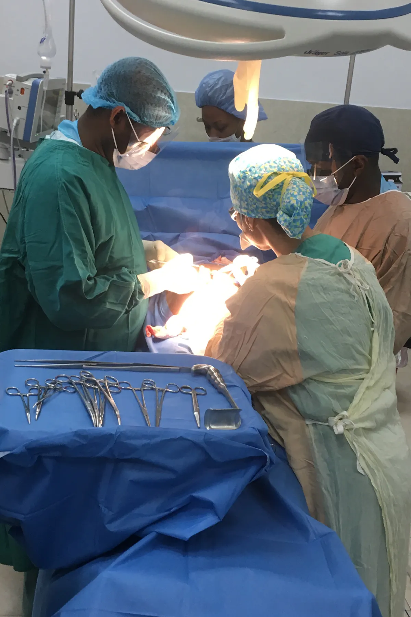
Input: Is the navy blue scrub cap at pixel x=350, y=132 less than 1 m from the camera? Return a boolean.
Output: False
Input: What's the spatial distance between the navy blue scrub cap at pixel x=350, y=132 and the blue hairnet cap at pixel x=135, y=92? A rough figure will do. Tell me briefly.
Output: Looks like 0.8 m.
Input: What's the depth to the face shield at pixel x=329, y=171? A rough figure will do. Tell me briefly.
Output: It's 2.7 m away.
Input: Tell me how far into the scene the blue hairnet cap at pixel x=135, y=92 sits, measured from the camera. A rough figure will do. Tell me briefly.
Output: Somewhere near 2.2 m.
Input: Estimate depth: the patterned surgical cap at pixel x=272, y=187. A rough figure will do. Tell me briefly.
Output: About 2.1 m from the camera.
